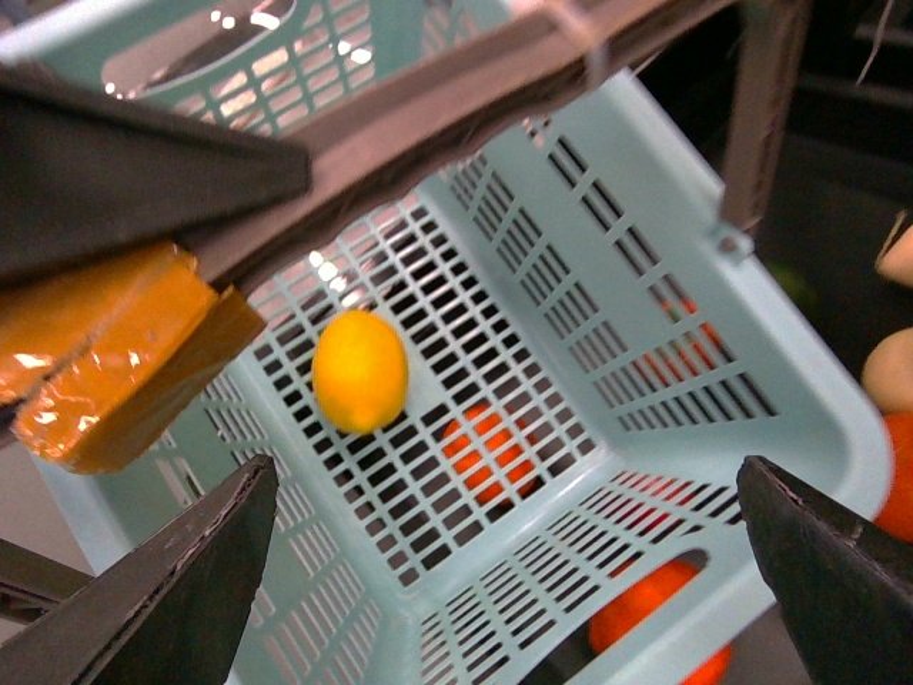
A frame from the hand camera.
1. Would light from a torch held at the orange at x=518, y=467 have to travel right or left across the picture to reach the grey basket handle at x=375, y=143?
left
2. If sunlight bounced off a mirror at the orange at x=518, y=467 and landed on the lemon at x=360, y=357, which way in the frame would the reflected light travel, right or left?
left
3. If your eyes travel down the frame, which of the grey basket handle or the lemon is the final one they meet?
the lemon
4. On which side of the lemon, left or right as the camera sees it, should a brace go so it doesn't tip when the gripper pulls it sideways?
right
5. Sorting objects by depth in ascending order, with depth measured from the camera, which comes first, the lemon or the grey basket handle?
the grey basket handle
